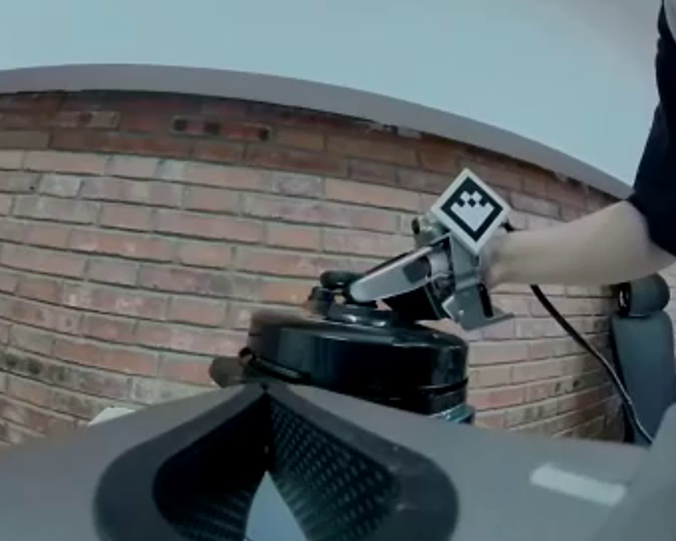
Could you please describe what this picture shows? A person's hand is using a metal gripper device with a black-and-white marker on it at the top of a shiny black appliance, in front of a brick wall.
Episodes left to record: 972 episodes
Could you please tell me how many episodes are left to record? There are 972 episodes left to record.
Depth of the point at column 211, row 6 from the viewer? About 46.2 cm.
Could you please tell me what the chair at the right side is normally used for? Sitting on
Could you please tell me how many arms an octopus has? Eight arms
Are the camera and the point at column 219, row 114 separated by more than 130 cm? No
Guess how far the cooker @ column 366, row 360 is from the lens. 23.4 cm, roughly.
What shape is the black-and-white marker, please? Square
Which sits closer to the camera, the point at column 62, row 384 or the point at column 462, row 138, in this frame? The point at column 62, row 384 is closer.
